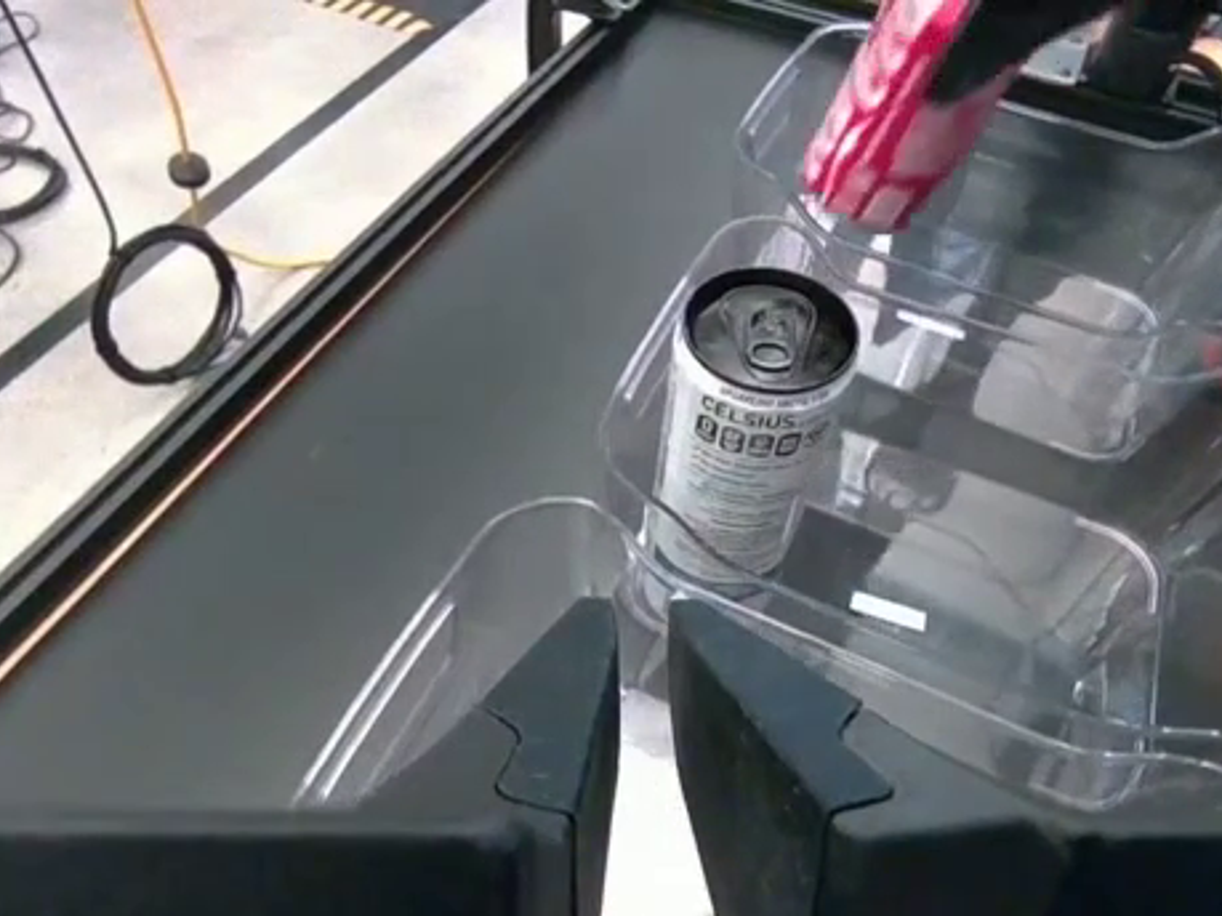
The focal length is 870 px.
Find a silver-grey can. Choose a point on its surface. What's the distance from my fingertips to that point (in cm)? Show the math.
Where the fingertips would meet: pixel (657, 638), depth: about 11.0 cm
Silver-grey can: pixel (762, 430), depth: about 26.2 cm
Forward = object depth - fingertip depth = 26.2 - 11.0 = 15.2 cm
Right of the fingertips: about 4.6 cm
Down from the fingertips: about -3.6 cm
Total distance = sqrt(forward^2 + right^2 + down^2) = sqrt(15.2^2 + 4.6^2 + (-3.6)^2) = 16.3 cm
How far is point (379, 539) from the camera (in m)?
0.415
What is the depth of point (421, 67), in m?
2.339
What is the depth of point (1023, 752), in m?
0.351
